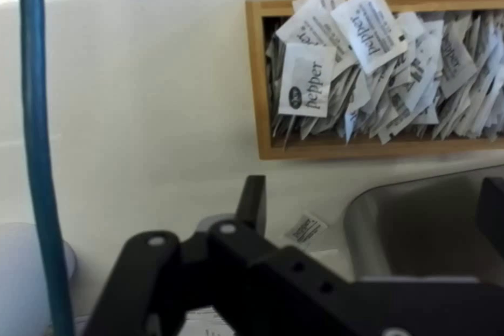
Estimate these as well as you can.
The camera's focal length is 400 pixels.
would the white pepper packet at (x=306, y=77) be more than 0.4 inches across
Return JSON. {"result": true}
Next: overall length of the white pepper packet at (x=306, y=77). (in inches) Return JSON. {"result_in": 1.5}
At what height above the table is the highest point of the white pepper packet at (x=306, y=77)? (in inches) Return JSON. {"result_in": 2.7}
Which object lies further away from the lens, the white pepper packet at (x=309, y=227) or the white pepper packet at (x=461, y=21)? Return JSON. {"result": "white pepper packet at (x=309, y=227)"}
